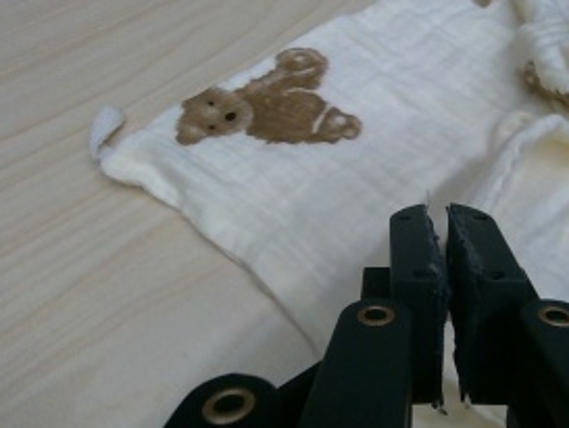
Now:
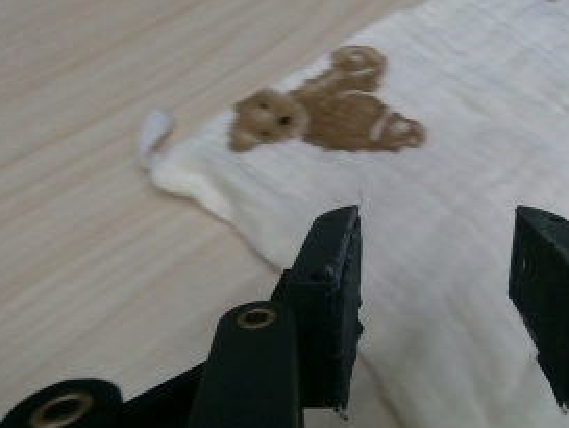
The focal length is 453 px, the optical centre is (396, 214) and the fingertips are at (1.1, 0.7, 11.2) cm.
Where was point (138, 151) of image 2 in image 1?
[90, 145]
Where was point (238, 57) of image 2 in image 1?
[188, 59]
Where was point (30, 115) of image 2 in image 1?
out of view
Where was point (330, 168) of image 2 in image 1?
[271, 157]
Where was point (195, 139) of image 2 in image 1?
[144, 132]
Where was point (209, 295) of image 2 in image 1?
[155, 274]
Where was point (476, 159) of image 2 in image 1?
[407, 148]
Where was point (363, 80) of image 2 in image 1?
[305, 79]
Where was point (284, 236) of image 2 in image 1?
[226, 219]
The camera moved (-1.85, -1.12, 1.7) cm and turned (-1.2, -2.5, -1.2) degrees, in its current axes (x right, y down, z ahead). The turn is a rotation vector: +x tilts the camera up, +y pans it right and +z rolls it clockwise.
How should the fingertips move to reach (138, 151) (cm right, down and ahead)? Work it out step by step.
In image 1: (90, 145)
Lens distortion: small
Without the rotation = (90, 145) rotated by (1.2, 2.5, 1.2) degrees = (119, 131)
Disparity in y = 131 - 151 = -20 px
Pixels from centre = 131 - 214 = -83 px
Depth = (focal length * move down - pixels from centre * move ahead) / disparity = (453 * (-1.12) - (-83) * 1.7) / (-20) = (-507.36 - (-141.1)) / (-20) = -366.26 / (-20) = 18.3 cm
Right of the camera = (x - centre x) * depth / focal length = (138 - 396) * 18.3 / 453 = -10.4 cm
Down from the camera = (y - centre y) * depth / focal length = (151 - 214) * 18.3 / 453 = -2.5 cm
From the fingertips = (right, down, depth) - fingertips = (-10.4, -2.5, 18.3) - (1.1, 0.7, 11.2) = (-11.5, -3.2, 7.1) cm
If I closed now, would that point be between the fingertips? no
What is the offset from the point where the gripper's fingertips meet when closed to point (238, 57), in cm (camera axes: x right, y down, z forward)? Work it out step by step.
In image 1: (188, 59)
Lens distortion: small
Without the rotation = (188, 59) rotated by (1.2, 2.5, 1.2) degrees = (213, 47)
Disparity in x = 213 - 238 = -25 px
Pixels from centre = 213 - 396 = -183 px
Depth = (focal length * move right - pixels from centre * move ahead) / disparity = (453 * (-1.85) - (-183) * 1.7) / (-25) = (-838.05 - (-311.1)) / (-25) = -526.95 / (-25) = 21.1 cm
Right of the camera = (x - centre x) * depth / focal length = (238 - 396) * 21.1 / 453 = -7.4 cm
Down from the camera = (y - centre y) * depth / focal length = (57 - 214) * 21.1 / 453 = -7.3 cm
From the fingertips = (right, down, depth) - fingertips = (-7.4, -7.3, 21.1) - (1.1, 0.7, 11.2) = (-8.5, -8.0, 9.9) cm
If I closed now, would that point be between the fingertips? no
